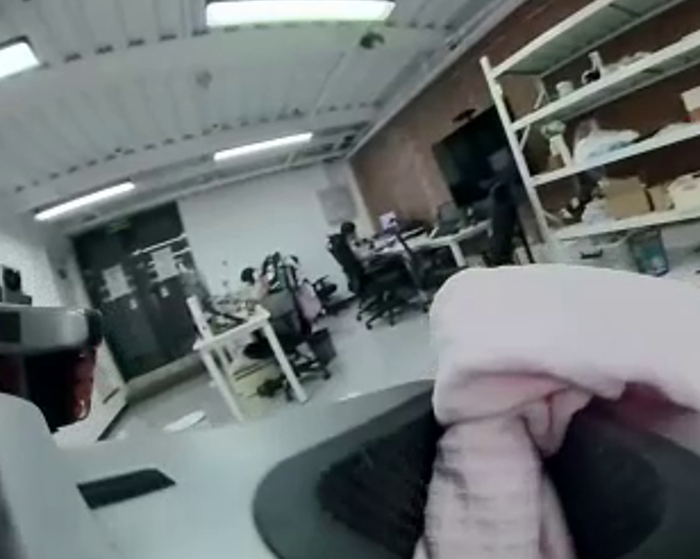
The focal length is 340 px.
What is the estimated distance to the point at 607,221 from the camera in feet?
6.093

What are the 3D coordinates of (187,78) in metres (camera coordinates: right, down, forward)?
(-1.784, -1.894, 3.295)

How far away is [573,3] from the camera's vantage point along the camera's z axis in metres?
1.907

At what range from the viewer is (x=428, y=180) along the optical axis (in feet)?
16.840

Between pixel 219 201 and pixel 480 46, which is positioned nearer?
pixel 480 46

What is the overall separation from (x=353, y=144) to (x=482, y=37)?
4013 millimetres

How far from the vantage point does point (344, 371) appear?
3.875 metres

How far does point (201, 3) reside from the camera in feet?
7.427

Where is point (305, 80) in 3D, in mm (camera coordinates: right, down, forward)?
(-703, -2426, 4102)

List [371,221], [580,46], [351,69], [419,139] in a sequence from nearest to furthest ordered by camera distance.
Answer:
[580,46], [351,69], [419,139], [371,221]

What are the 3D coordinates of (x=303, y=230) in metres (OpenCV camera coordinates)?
(-0.913, -0.920, 6.969)

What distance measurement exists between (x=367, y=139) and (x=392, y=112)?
1.166 meters

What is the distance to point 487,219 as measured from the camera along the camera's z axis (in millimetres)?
4022

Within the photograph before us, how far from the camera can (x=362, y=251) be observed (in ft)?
18.547

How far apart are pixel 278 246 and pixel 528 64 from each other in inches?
217.97

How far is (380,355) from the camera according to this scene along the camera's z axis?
3835 millimetres

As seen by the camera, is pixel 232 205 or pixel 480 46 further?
pixel 232 205

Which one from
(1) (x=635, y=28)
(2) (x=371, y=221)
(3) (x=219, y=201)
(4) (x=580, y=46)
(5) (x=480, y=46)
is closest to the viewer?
(1) (x=635, y=28)

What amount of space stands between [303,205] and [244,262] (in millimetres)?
1517

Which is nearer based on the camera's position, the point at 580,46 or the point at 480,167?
the point at 580,46

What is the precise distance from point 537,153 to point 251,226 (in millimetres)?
5393

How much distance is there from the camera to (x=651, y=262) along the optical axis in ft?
5.633

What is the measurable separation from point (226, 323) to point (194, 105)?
99.58 inches
